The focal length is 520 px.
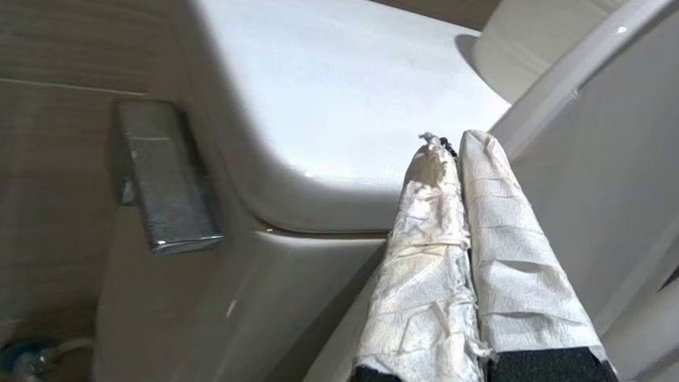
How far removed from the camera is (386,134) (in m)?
0.225

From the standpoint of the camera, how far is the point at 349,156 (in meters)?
0.201

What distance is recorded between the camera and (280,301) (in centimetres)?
22.3

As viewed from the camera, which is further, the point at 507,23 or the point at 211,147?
the point at 507,23

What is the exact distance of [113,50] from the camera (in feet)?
1.350

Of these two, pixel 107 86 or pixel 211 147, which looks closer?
pixel 211 147

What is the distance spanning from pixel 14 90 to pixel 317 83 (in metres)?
0.291

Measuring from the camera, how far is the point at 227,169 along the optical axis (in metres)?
0.210

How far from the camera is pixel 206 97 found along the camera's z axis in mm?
227

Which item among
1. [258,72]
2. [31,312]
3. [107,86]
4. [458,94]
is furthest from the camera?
[31,312]

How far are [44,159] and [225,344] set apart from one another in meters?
0.311

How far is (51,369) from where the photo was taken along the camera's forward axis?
25.06 inches

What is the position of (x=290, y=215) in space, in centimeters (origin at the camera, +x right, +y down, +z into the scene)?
(-1.7, 0.9, 19.4)

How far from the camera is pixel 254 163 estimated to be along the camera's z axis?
0.193 meters

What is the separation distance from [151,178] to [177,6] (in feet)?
0.332

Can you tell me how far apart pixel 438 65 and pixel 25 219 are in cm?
40.5

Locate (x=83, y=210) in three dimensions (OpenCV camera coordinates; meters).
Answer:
(-0.235, 0.017, 0.517)

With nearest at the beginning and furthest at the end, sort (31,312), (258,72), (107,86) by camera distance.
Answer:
(258,72) → (107,86) → (31,312)

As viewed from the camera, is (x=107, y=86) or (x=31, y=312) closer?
(x=107, y=86)

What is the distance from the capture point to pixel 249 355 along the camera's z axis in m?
0.246

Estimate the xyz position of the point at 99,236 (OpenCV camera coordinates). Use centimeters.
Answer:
(-23.5, 4.5, 54.9)

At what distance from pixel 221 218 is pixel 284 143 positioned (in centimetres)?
4.4

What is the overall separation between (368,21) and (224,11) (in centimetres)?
10.0
